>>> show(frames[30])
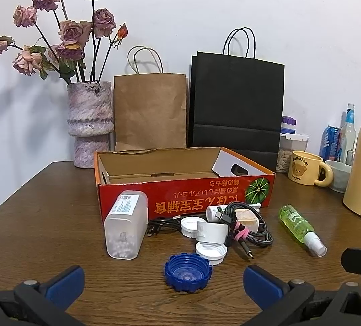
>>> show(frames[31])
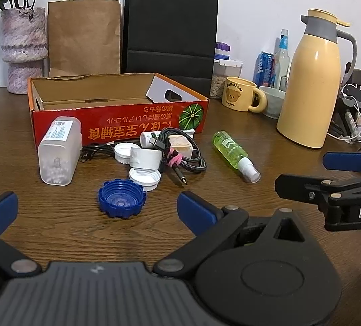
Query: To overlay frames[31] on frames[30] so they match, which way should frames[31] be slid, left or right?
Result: right
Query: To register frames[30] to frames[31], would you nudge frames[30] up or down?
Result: up
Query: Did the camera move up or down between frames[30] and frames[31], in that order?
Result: down
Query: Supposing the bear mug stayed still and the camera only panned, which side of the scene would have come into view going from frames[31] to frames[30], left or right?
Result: left
